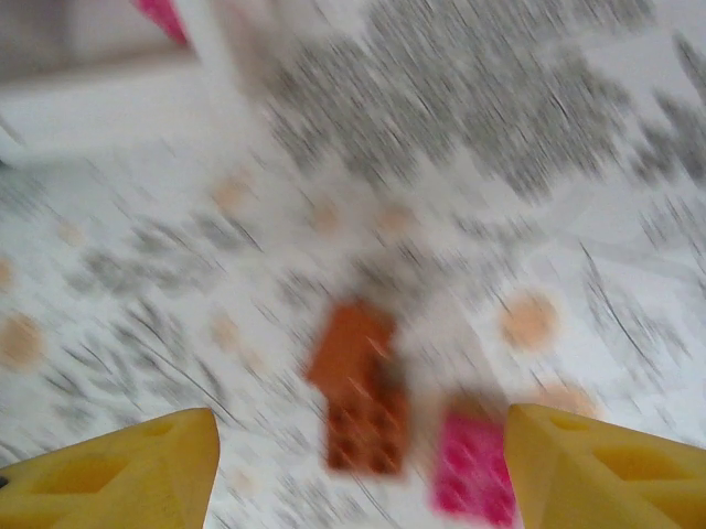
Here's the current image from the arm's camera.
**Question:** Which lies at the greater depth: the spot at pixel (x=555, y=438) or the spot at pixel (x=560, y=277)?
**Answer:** The spot at pixel (x=560, y=277)

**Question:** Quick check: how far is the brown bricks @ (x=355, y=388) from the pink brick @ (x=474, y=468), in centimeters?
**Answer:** 5.0 cm

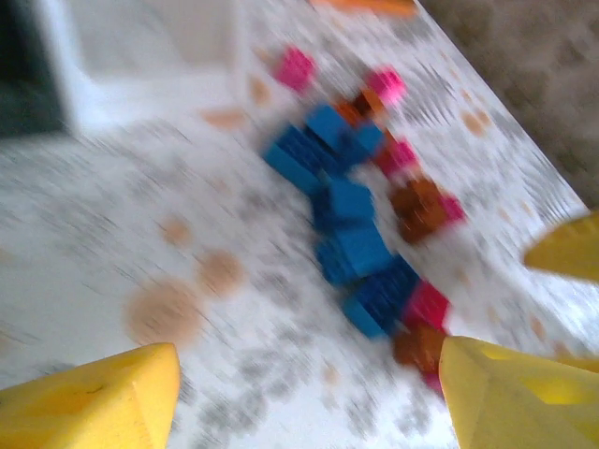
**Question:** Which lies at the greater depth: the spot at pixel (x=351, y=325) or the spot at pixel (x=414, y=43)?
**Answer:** The spot at pixel (x=414, y=43)

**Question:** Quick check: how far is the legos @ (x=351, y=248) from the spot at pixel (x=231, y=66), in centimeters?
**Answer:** 15.1 cm

